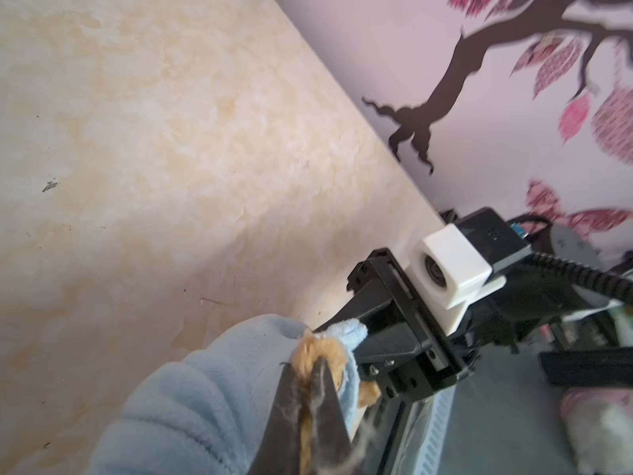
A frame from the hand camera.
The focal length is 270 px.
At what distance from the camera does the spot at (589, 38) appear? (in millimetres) 440
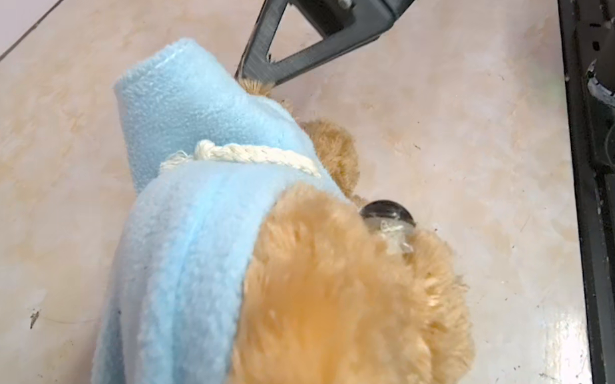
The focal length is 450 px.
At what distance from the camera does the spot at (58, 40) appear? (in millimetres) 615
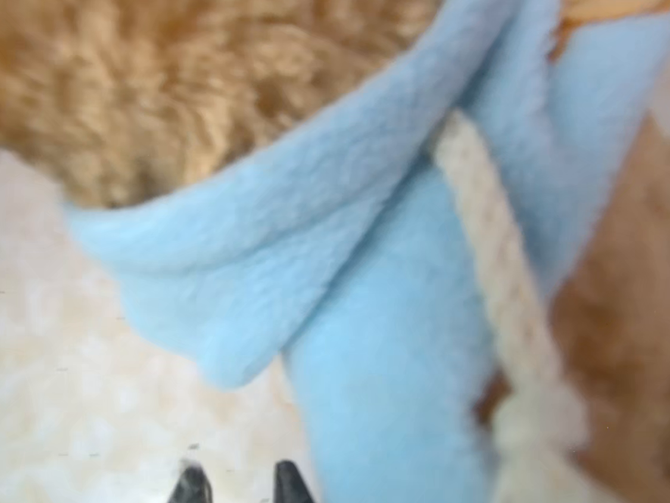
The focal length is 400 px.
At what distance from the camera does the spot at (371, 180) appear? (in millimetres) 63
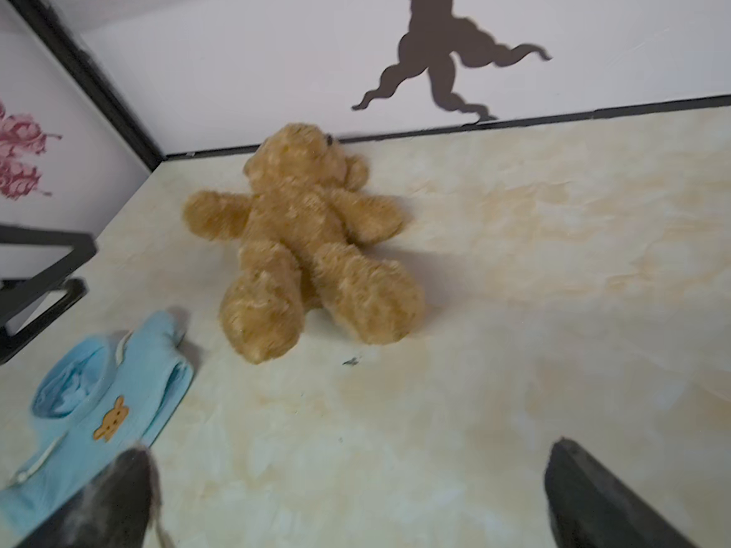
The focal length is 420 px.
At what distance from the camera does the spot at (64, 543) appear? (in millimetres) 71
